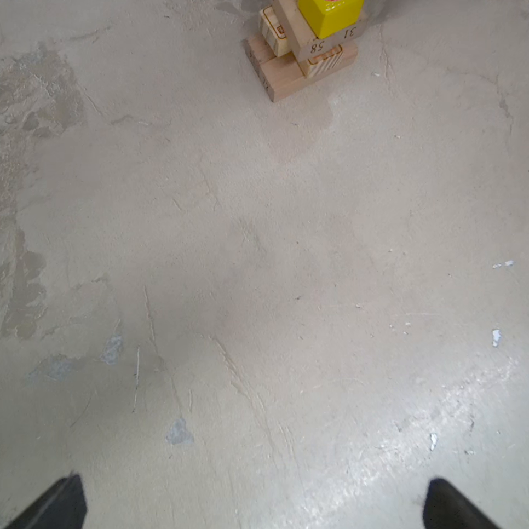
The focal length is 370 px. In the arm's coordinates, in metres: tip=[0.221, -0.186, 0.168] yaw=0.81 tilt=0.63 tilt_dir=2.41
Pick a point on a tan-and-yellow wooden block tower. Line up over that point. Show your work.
Tan-and-yellow wooden block tower: pixel (313, 19)
Where the gripper would land: (255, 374)
Offset right in the image ≈ 0.038 m
Offset up in the image ≈ 0.209 m
Image right, in the arm's axes = (cos(yaw), sin(yaw)) = (cos(0.81), sin(0.81)) = (0.689, 0.724)
Image up, in the arm's axes = (-sin(yaw), cos(yaw)) = (-0.724, 0.689)
Move = offset right · image right + offset up · image up = 0.038 · (0.689, 0.724) + 0.209 · (-0.724, 0.689) = (-0.125, 0.172) m
Goal = tip + move = (0.221, -0.186) + (-0.125, 0.172) = (0.096, -0.014) m
Length of the move = √((-0.125)² + 0.172²) = 0.213 m
Lined up before moving (within 0.02 m)? 0.213 ≥ 0.02, so no
